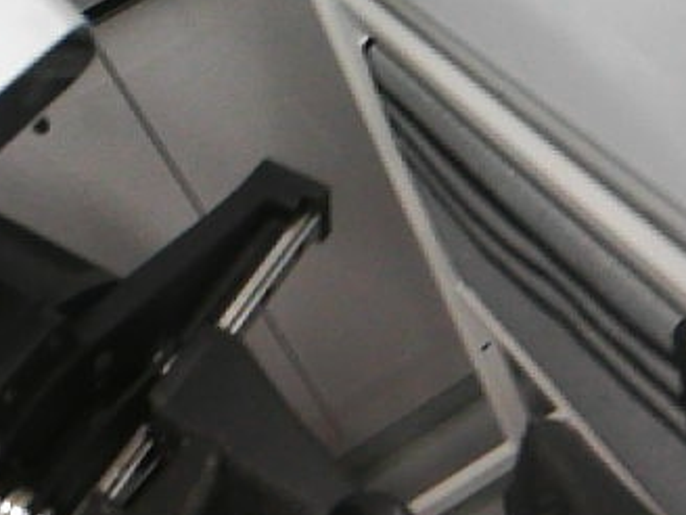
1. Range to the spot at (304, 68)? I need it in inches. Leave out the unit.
38.4
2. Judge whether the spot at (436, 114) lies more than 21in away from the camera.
Yes
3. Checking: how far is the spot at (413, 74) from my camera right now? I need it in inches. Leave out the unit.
28.1
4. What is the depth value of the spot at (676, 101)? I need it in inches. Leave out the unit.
14.6
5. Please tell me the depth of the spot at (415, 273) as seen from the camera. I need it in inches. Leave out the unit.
46.5
